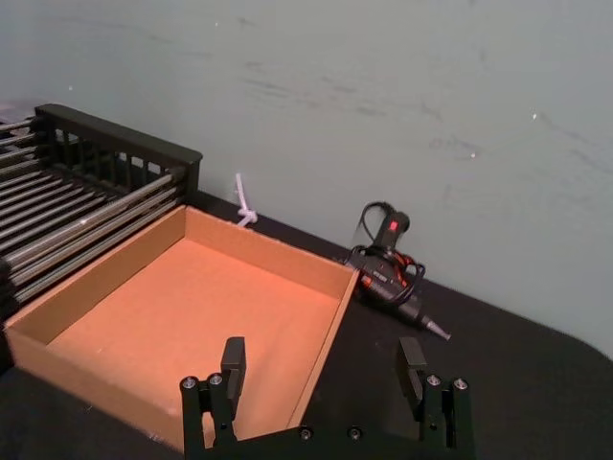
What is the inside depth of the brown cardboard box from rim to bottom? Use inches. 1.5 inches.
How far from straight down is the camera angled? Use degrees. 59 deg.
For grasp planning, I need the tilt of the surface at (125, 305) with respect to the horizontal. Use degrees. 1 deg.
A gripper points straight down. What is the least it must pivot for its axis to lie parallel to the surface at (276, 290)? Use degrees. 90 deg.
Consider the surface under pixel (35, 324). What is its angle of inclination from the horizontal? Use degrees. 89 deg.
